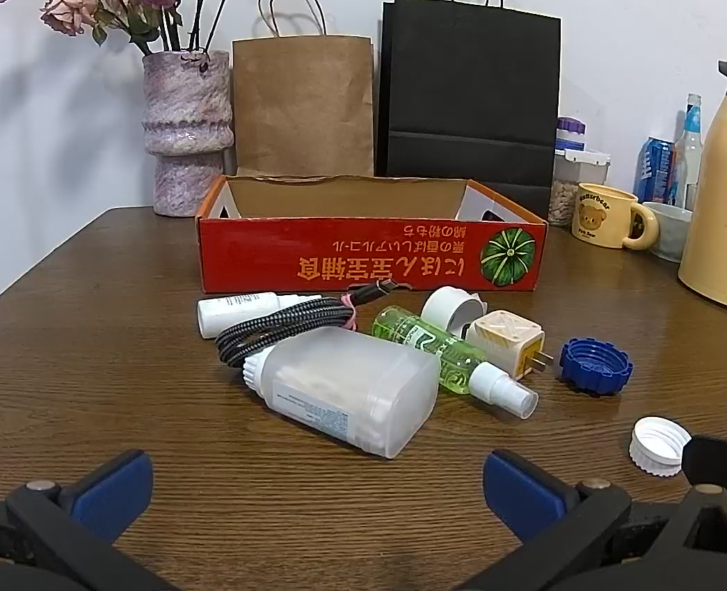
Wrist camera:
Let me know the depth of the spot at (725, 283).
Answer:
512 millimetres
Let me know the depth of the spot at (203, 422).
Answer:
286 millimetres
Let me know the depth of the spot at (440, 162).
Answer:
721 millimetres
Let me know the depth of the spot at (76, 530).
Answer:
69 millimetres
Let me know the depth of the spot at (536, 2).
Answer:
743 millimetres
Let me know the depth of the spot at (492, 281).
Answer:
499 millimetres
